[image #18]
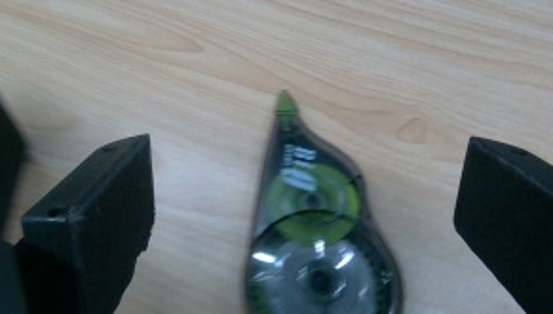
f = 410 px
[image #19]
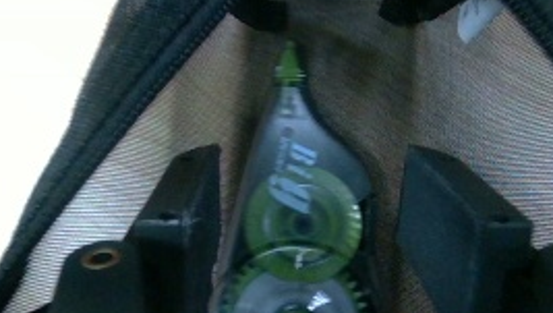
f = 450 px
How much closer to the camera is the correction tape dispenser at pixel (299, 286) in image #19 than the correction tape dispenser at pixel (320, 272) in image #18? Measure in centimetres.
3.1 cm
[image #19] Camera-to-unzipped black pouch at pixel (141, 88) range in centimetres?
6.1 cm
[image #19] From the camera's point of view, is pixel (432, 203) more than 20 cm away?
No
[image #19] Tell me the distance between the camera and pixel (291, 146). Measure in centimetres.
10.5 cm
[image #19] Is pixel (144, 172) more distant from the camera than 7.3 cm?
Yes
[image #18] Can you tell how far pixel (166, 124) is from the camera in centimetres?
17.4 cm
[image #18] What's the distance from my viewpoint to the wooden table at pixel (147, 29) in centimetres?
20.5 cm
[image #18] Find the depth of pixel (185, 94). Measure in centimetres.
18.3 cm
